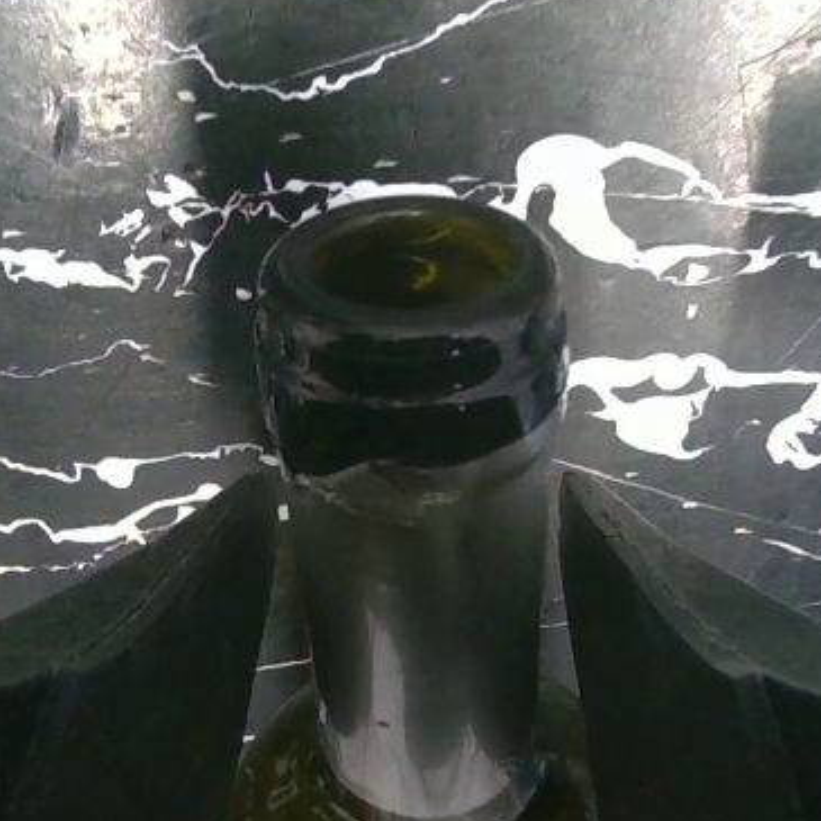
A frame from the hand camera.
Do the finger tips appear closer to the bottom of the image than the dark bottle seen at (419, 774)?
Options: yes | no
no
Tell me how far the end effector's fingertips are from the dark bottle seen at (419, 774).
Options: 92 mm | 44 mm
44 mm
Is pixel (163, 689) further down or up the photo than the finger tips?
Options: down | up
down
